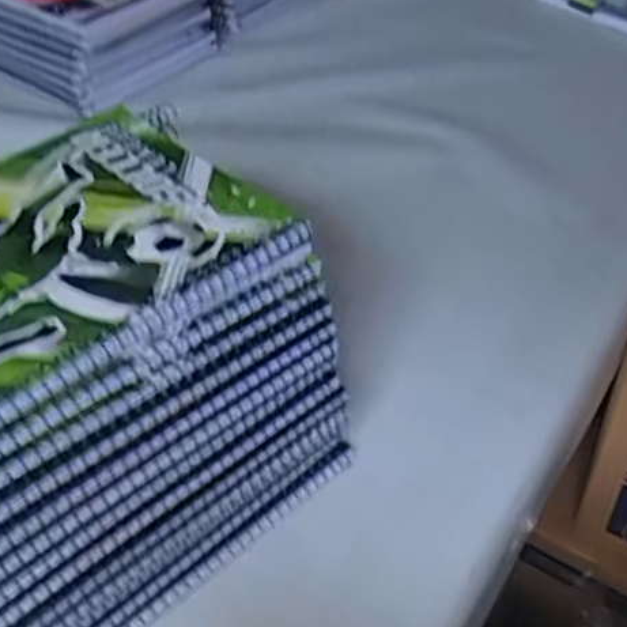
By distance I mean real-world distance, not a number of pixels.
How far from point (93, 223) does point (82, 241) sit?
1.4 cm

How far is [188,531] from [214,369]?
8.0 centimetres

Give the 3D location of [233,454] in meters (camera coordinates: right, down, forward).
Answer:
(-0.036, 0.064, 0.389)

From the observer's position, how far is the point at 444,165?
0.657 metres

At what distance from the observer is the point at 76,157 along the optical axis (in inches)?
16.93

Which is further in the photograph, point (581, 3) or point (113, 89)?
point (581, 3)

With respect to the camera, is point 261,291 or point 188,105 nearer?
point 261,291

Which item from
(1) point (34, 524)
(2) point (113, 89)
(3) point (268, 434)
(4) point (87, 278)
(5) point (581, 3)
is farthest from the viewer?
(5) point (581, 3)

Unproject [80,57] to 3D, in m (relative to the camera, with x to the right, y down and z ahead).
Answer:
(-0.191, -0.210, 0.709)

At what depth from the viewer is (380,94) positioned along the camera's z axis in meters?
0.742

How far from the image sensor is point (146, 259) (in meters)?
0.372

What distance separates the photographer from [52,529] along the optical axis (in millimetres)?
335

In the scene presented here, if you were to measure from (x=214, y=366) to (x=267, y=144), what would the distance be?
0.367 metres

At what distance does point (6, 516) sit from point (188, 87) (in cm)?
55.4

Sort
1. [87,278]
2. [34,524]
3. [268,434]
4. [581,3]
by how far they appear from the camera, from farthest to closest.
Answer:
1. [581,3]
2. [268,434]
3. [87,278]
4. [34,524]

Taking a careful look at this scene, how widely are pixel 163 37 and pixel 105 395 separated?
539mm

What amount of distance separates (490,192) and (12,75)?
447 millimetres

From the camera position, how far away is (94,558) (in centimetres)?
35.4

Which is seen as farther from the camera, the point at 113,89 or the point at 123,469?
the point at 113,89

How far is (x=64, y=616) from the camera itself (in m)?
0.355

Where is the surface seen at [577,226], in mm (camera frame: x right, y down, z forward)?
(182, -60, 589)

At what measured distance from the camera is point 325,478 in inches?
17.61

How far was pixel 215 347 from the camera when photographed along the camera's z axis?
0.361m
